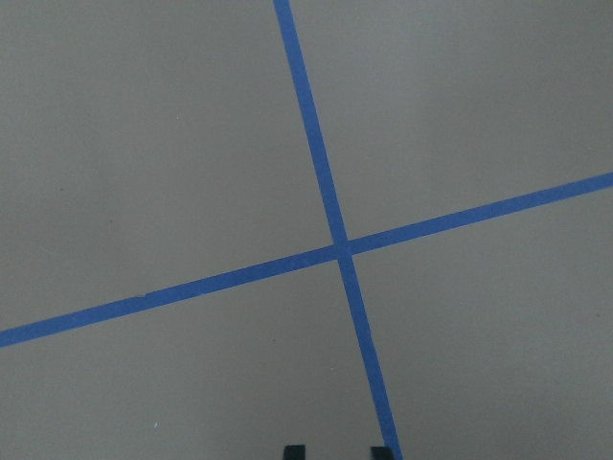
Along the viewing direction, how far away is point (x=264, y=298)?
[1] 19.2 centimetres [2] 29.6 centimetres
2
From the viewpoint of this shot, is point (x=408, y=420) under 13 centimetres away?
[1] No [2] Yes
1
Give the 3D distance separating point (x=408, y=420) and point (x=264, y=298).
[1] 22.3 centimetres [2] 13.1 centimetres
2
